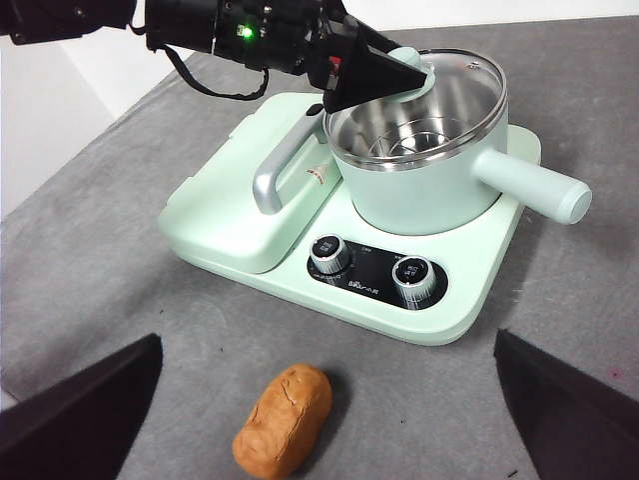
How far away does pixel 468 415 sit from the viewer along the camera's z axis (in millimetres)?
348

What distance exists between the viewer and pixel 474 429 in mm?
340

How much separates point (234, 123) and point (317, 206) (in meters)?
0.378

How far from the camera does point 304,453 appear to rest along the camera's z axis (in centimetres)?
35.6

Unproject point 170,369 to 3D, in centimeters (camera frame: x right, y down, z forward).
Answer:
(-16.3, 13.6, 46.8)

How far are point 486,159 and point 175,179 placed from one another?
1.680 ft

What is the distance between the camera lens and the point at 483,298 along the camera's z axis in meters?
0.362

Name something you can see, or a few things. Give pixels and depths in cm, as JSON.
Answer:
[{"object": "mint-green cooking appliance", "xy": [300, 265], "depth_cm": 42.9}, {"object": "dark grey desk", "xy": [120, 260], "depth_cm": 61.9}, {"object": "potato", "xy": [284, 420], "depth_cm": 34.4}]

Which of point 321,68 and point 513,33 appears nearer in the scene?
point 321,68

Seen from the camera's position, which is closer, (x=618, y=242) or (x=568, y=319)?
(x=568, y=319)

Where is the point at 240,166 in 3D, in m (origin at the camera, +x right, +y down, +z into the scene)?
(-0.100, -0.082, 0.515)

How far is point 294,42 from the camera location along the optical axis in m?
0.334

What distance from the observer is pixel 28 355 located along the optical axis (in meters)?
0.550

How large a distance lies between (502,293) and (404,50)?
0.742 feet

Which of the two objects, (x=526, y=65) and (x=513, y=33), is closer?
(x=526, y=65)

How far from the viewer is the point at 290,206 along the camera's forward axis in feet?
1.455

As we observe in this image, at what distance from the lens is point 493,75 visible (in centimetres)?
37.5

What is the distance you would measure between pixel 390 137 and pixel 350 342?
7.75 inches
